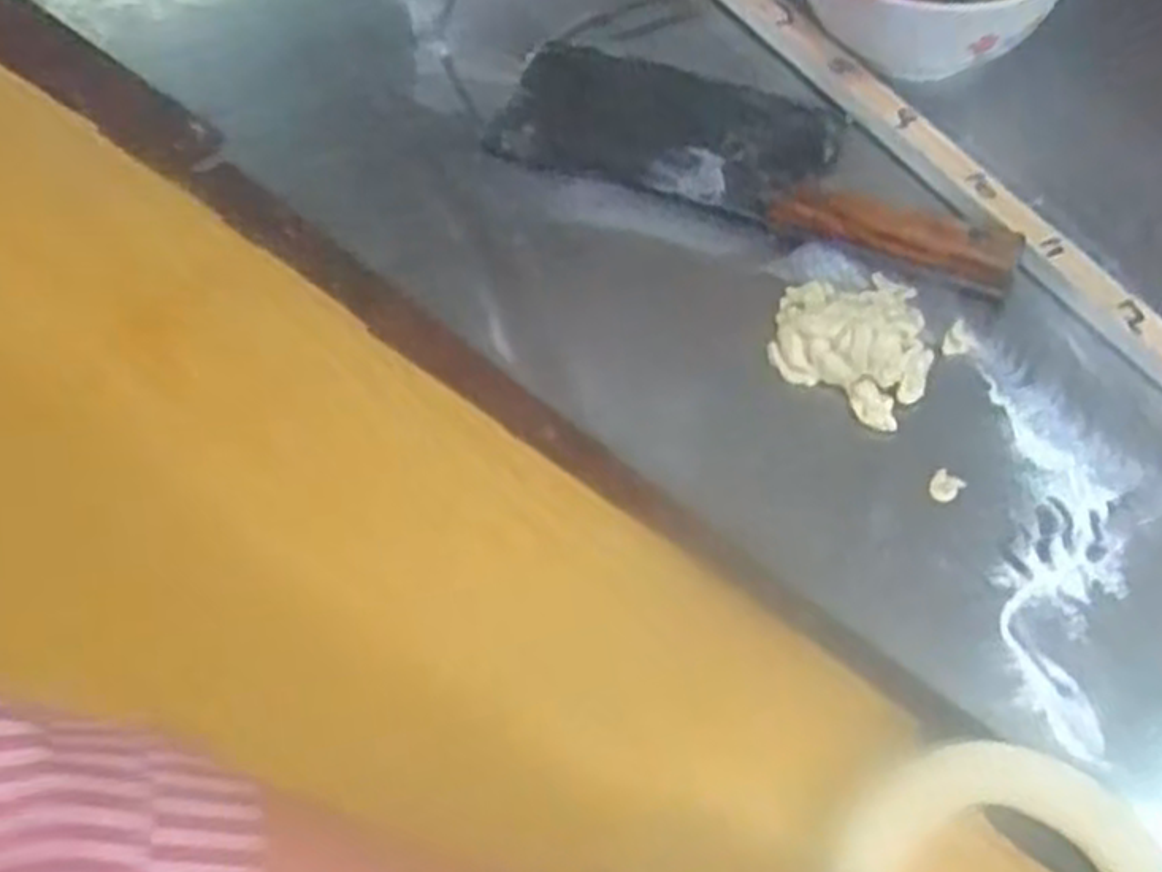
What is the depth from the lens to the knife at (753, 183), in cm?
59.5
